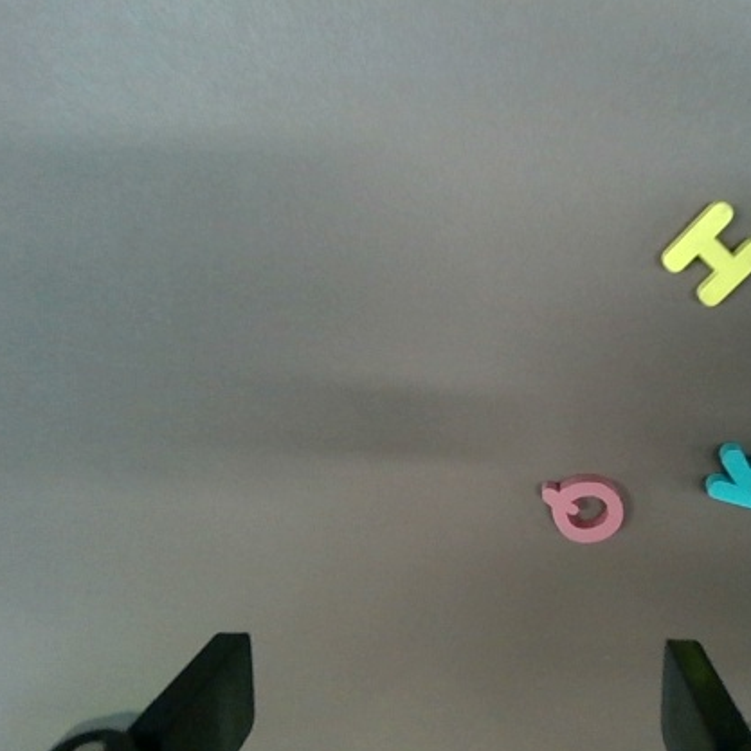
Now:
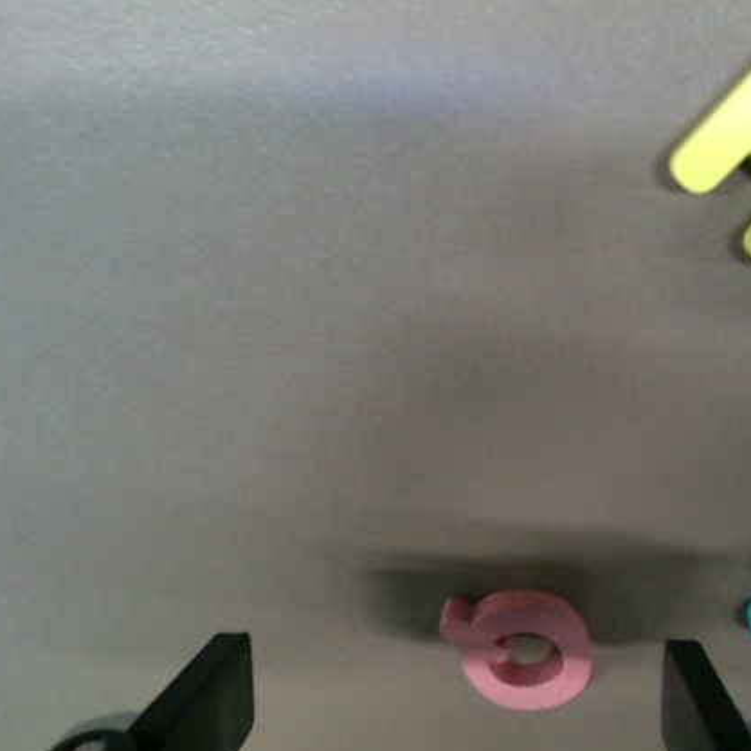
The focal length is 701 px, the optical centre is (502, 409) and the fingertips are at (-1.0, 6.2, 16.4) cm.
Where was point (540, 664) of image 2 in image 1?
[594, 514]
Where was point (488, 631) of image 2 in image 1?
[568, 497]
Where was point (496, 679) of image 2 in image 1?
[570, 524]
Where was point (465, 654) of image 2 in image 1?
[554, 510]
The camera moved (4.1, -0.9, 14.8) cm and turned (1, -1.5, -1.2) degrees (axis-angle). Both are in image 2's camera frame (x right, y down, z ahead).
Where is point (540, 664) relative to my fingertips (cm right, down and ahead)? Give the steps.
Same point in image 1: (594, 514)
Lens distortion: small
Corrected for the turn = (594, 514) rotated by (-1, 1.5, 1.2) degrees = (611, 529)
Parallax in y = 529 − 664 = -135 px
Pixels from centre = 529 − 409 = 120 px
Depth = (focal length × move down − pixels from centre × move ahead) / parallax = (701 × (-0.9) − 120 × 14.8) / (-135) = (-630.9 − 1776) / (-135) = -2406.9 / (-135) = 17.8 cm
Right of the camera = (x − centre x) × depth / focal length = (540 − 502) × 17.8 / 701 = 1.0 cm
Down from the camera = (y − centre y) × depth / focal length = (664 − 409) × 17.8 / 701 = 6.5 cm
From the fingertips = (right, down, depth) − fingertips = (1.0, 6.5, 17.8) − (-1.0, 6.2, 16.4) = (2.0, 0.3, 1.4) cm
Between the fingers? maybe
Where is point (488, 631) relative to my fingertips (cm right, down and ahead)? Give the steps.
Same point in image 1: (568, 497)
Lens distortion: small
Corrected for the turn = (568, 497) rotated by (-1, 1.5, 1.2) degrees = (585, 511)
Parallax in y = 511 − 631 = -120 px
Pixels from centre = 511 − 409 = 102 px
Depth = (focal length × move down − pixels from centre × move ahead) / parallax = (701 × (-0.9) − 102 × 14.8) / (-120) = (-630.9 − 1509.6) / (-120) = -2140.5 / (-120) = 17.8 cm
Right of the camera = (x − centre x) × depth / focal length = (488 − 502) × 17.8 / 701 = -0.4 cm
Down from the camera = (y − centre y) × depth / focal length = (631 − 409) × 17.8 / 701 = 5.6 cm
From the fingertips = (right, down, depth) − fingertips = (-0.4, 5.6, 17.8) − (-1.0, 6.2, 16.4) = (0.6, -0.6, 1.4) cm
Between the fingers? maybe
